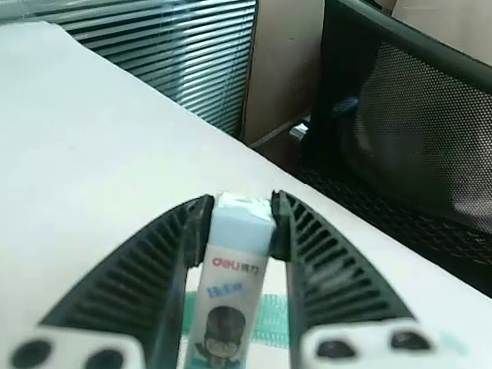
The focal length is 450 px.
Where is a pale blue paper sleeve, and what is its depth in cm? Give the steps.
Location: (233, 290)
Endpoints: (199, 282), (261, 293)
Apparent size = √((261 - 199)² + (293 - 282)²) = 63 px
True size ≈ 1.8 cm
Depth = focal length × true size / apparent size = 450 × 1.8 / 63 = 12.9 cm
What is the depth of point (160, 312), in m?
0.089
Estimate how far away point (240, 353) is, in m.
0.133
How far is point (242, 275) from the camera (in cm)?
12.9
